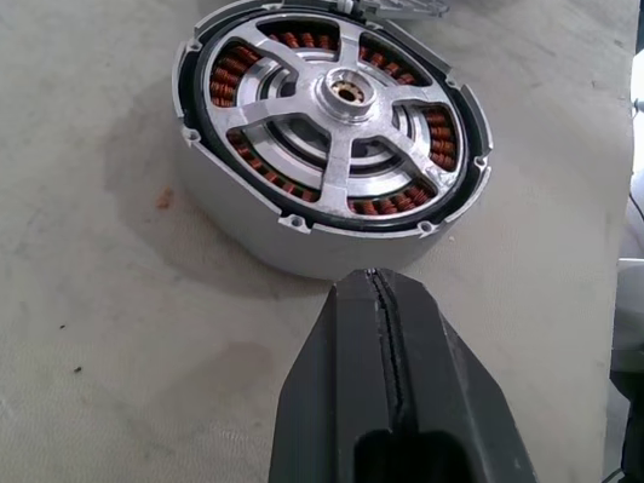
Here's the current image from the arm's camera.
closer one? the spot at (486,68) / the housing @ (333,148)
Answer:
the housing @ (333,148)
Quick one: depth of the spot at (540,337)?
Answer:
14.5 centimetres
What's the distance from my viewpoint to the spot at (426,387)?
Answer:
6.2 centimetres
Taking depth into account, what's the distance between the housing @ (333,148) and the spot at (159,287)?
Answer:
5.8 centimetres
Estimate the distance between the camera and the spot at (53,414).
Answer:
9.9 centimetres
